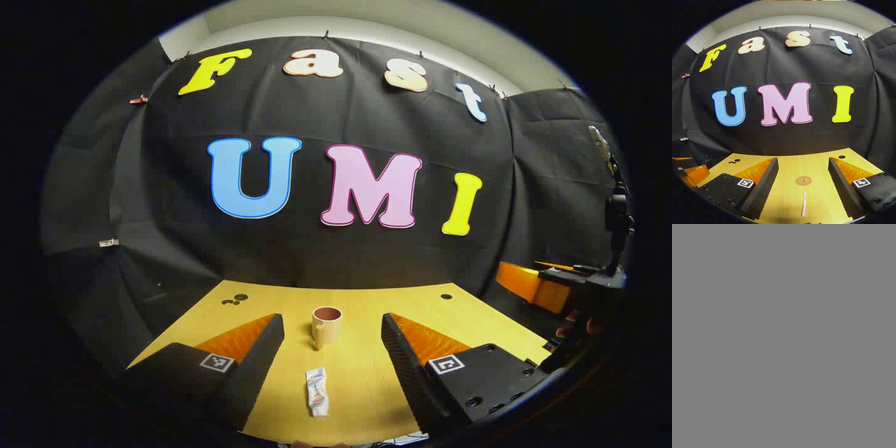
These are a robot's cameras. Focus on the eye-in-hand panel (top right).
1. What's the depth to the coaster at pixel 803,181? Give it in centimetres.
about 41 centimetres
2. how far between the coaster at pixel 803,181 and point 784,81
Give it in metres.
about 0.70 metres
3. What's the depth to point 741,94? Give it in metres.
about 0.64 metres
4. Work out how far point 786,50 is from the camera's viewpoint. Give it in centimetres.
about 63 centimetres
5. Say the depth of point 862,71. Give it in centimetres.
about 61 centimetres
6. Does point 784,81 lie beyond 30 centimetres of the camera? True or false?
true
